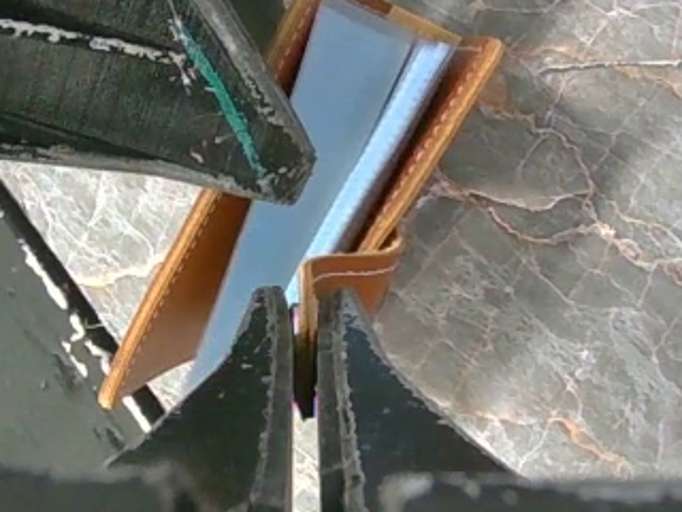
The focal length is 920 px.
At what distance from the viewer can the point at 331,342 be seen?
0.118 m

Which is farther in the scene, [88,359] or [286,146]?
[88,359]

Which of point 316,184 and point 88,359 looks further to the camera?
point 88,359

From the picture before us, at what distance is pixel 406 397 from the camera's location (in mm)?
100

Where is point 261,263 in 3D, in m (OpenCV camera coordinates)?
(-0.017, 0.001, 0.191)

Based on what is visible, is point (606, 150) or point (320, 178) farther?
point (606, 150)

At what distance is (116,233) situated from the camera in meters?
0.289

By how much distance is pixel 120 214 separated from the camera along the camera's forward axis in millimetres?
288

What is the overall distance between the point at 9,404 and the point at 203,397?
0.759 feet

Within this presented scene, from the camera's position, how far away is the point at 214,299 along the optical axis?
19.7cm

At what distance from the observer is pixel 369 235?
0.593 feet

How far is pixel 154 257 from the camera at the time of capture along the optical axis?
0.929 feet

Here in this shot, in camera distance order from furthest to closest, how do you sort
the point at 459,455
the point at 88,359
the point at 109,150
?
the point at 88,359
the point at 109,150
the point at 459,455

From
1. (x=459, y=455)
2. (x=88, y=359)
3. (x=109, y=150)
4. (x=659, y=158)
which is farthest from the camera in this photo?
(x=88, y=359)

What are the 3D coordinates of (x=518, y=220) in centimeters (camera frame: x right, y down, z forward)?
(4.5, -0.9, 23.6)

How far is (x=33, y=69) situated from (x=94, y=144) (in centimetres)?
1.7

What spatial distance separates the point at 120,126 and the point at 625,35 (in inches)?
5.02

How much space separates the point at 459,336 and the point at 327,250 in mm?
72

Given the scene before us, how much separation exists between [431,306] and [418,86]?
83 mm

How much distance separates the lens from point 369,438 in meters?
0.087

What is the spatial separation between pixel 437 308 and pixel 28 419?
147 millimetres

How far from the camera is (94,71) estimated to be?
6.30 inches

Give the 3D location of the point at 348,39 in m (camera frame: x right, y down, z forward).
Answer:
(0.001, -0.043, 0.182)
